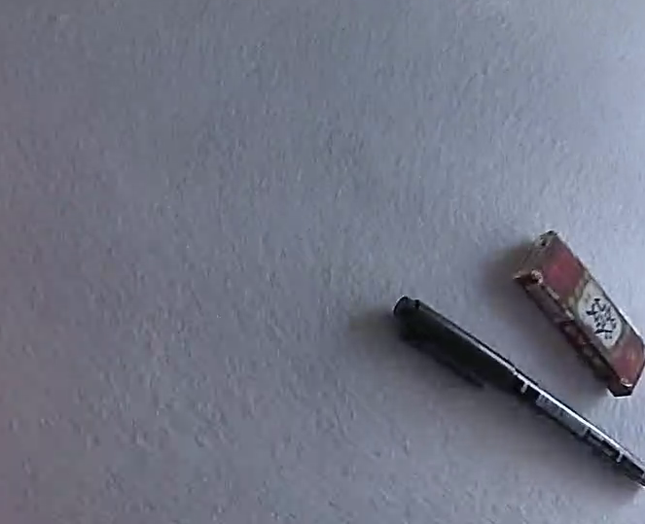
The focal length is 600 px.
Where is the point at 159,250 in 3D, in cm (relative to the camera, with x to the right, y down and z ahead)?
(-4.4, -0.4, 16.0)

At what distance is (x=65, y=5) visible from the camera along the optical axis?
0.553 feet

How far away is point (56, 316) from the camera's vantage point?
0.15 metres

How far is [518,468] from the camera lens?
0.594 feet

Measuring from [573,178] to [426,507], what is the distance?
0.14m

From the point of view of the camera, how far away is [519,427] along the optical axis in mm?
185

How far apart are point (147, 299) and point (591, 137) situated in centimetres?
18.6

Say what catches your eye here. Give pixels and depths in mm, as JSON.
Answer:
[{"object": "pen", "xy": [523, 389], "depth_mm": 186}]

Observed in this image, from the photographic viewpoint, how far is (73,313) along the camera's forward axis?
0.15 metres

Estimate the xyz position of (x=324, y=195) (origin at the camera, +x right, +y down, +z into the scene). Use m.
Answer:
(0.001, -0.020, 0.180)

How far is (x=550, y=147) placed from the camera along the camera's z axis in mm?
219

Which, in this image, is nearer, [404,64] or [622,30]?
[404,64]

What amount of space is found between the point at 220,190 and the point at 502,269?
3.78 inches

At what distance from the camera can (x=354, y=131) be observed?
19.0 cm

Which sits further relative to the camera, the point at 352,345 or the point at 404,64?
the point at 404,64

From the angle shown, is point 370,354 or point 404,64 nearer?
point 370,354

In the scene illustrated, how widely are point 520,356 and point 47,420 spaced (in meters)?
0.15

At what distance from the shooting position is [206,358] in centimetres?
15.7
